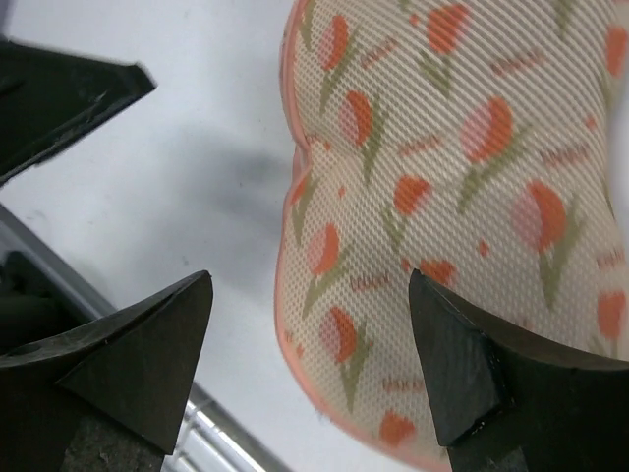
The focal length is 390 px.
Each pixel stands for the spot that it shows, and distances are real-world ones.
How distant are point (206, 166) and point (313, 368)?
0.616 ft

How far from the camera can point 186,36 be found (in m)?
0.330

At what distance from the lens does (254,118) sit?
29.6cm

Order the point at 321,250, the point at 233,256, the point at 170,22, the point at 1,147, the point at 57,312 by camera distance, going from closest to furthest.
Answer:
1. the point at 1,147
2. the point at 321,250
3. the point at 233,256
4. the point at 170,22
5. the point at 57,312

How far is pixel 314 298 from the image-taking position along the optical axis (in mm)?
219

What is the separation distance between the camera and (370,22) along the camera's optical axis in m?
0.205

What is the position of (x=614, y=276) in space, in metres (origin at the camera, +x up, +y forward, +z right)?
(-0.019, 0.167, 0.128)

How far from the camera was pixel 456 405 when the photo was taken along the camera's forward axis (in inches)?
3.84

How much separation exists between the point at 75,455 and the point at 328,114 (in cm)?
18.1

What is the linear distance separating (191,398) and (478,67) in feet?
1.033

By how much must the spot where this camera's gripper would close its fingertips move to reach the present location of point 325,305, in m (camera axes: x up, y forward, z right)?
(-0.021, 0.066, 0.007)

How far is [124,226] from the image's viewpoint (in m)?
0.361

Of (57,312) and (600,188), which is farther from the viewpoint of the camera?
(57,312)

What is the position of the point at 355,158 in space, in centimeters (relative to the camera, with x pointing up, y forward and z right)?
(3.9, 20.2, 1.7)

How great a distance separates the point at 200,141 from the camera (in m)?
0.321

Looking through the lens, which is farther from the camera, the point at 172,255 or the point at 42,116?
the point at 172,255

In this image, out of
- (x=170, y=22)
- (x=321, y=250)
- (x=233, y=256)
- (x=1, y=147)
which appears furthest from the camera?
(x=170, y=22)

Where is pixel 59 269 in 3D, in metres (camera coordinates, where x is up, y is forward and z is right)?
(-0.037, 0.399, -0.275)

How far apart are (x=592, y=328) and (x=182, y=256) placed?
286 millimetres

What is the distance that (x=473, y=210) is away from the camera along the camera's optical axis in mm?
176

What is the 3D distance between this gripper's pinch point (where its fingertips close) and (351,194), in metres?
0.072

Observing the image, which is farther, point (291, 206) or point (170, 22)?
point (170, 22)

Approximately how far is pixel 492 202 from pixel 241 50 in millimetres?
232

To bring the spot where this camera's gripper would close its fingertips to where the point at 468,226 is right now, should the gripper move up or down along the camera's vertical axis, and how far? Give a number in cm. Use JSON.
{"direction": "up", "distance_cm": 2.2}

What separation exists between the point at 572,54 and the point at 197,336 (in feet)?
0.640

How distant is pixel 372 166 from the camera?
0.197 metres

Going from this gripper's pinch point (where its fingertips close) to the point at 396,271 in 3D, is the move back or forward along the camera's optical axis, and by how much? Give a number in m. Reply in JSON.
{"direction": "forward", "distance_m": 0.047}
